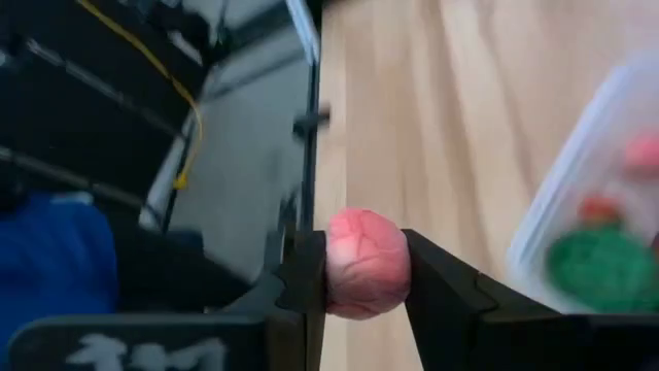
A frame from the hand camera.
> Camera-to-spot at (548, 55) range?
approximately 29.5 cm
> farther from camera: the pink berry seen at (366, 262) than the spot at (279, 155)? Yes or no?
no
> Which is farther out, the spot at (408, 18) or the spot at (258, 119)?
the spot at (258, 119)
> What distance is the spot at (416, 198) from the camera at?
approximately 31.0 cm
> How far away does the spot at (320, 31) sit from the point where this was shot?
approximately 48.6 cm
